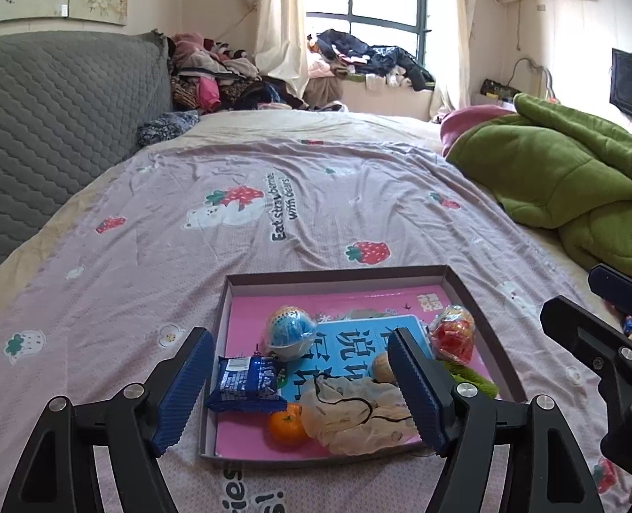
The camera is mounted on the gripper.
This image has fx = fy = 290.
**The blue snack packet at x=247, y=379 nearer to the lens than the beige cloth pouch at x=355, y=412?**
nope

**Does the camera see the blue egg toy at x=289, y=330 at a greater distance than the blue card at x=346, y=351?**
nope

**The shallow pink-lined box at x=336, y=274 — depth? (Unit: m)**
0.367

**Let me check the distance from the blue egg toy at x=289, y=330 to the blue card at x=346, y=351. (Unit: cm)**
7.9

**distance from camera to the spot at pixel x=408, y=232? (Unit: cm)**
49.3

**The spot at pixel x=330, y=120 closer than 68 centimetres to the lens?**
nope

